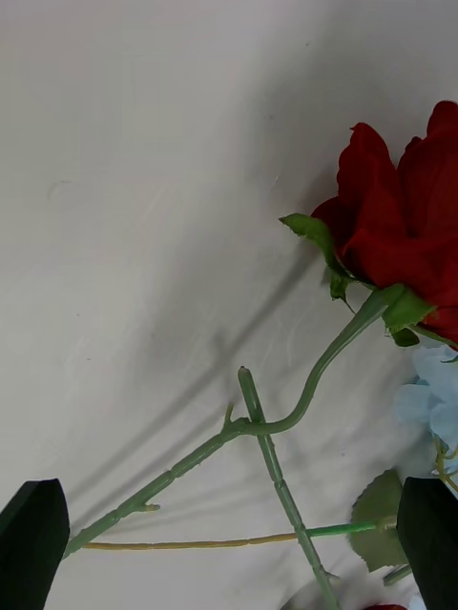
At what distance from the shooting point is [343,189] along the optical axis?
14.5 centimetres

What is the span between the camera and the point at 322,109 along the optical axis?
13.4 cm

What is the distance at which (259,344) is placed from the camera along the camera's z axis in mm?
170

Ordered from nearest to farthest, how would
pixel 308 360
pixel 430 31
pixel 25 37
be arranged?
pixel 25 37 < pixel 430 31 < pixel 308 360

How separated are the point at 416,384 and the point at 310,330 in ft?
0.255

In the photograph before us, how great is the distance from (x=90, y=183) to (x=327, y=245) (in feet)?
0.276

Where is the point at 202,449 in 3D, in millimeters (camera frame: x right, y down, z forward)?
(-11, 72, 188)

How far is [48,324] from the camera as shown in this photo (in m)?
0.144

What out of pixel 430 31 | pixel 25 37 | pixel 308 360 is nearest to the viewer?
pixel 25 37

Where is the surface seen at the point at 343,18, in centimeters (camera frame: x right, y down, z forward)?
(4.0, -9.6, 12.4)

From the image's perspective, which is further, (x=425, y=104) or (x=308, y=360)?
(x=308, y=360)

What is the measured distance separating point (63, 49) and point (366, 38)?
3.93 inches

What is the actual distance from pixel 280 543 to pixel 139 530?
9.4cm

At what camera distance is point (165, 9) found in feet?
0.366

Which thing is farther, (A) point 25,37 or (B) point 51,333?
(B) point 51,333

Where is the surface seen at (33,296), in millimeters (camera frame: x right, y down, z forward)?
(-70, -3, 138)

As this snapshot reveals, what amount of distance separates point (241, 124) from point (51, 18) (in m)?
0.064

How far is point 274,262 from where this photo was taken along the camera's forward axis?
0.155m

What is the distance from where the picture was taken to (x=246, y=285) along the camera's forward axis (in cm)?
15.7

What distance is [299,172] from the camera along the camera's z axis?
0.466 ft

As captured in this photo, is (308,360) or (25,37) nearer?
(25,37)

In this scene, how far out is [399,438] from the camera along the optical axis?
22.2cm

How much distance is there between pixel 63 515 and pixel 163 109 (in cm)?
12.6
